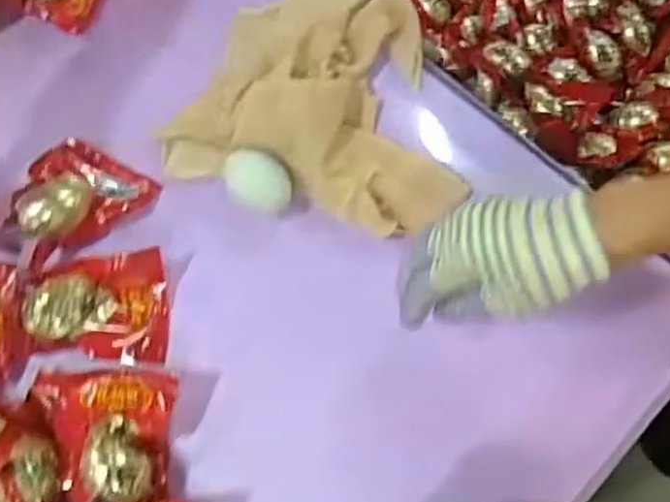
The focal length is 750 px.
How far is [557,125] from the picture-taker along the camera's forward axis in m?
0.759

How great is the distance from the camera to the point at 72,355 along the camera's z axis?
59.6 cm

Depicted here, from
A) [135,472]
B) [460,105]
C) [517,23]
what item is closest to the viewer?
[135,472]

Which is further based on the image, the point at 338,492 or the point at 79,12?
the point at 79,12

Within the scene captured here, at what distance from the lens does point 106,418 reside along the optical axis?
557mm

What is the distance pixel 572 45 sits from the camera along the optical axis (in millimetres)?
792

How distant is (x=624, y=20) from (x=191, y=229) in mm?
516

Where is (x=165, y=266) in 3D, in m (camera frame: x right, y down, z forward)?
(-0.132, 0.012, 0.603)

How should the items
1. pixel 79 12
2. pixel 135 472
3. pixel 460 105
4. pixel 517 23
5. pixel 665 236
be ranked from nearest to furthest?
pixel 665 236
pixel 135 472
pixel 460 105
pixel 79 12
pixel 517 23

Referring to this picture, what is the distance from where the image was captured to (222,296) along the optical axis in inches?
24.09

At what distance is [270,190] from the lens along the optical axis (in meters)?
0.608

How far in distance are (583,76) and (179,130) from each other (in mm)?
425

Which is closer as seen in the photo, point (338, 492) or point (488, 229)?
point (488, 229)

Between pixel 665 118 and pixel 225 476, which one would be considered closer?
pixel 225 476

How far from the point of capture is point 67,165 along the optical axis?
64.8cm

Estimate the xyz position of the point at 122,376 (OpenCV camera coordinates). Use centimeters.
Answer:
(-15.3, 9.1, 55.8)

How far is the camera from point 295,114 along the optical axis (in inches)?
23.32

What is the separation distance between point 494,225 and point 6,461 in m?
0.365

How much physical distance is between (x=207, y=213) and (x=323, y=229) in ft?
0.318

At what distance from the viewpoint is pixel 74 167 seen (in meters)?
0.650

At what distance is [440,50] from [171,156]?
31.4cm

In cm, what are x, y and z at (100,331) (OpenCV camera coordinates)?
(-17.8, 6.2, 59.0)

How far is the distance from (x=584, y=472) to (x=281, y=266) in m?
0.284
